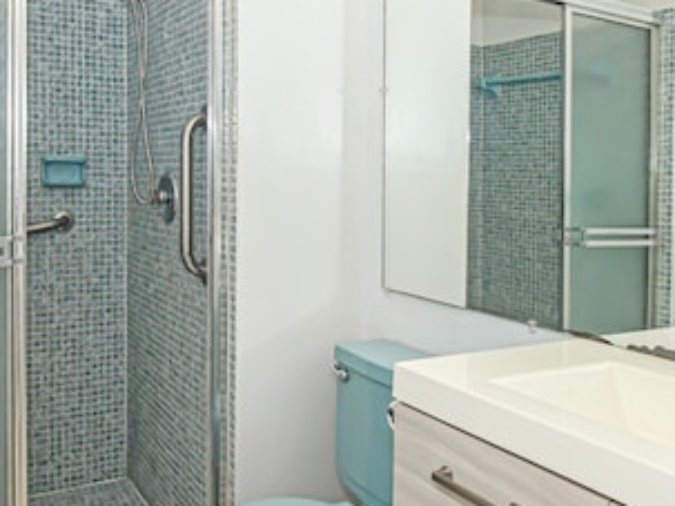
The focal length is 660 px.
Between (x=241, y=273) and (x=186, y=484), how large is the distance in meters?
0.77

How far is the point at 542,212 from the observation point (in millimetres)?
1618

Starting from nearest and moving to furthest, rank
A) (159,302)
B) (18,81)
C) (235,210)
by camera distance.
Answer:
(18,81) < (235,210) < (159,302)

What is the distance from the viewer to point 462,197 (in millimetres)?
1803

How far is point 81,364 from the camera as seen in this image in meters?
2.60

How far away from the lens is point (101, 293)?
8.63 feet

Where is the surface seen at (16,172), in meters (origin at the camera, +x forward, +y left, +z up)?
(1.57, 0.82, 0.20)

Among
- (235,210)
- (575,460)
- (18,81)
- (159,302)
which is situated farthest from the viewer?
(159,302)

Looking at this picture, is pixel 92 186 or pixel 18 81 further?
pixel 92 186

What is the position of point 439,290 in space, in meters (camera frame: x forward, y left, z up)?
(1.84, -0.26, -0.10)

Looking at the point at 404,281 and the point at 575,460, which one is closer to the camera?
the point at 575,460

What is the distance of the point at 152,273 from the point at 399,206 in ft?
3.32

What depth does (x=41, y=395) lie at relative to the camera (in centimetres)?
251

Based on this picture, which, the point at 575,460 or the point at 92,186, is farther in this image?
the point at 92,186

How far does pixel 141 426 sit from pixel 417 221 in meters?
1.42

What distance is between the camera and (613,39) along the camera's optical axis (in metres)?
1.43

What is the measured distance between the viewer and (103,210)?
2.62m

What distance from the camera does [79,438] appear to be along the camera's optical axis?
2.61 m

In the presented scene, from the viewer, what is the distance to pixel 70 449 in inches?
102

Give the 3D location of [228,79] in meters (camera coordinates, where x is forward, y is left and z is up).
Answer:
(1.84, 0.32, 0.50)

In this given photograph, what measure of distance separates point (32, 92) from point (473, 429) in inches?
84.3

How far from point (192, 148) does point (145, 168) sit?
18.2 inches

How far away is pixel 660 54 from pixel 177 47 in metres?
1.43
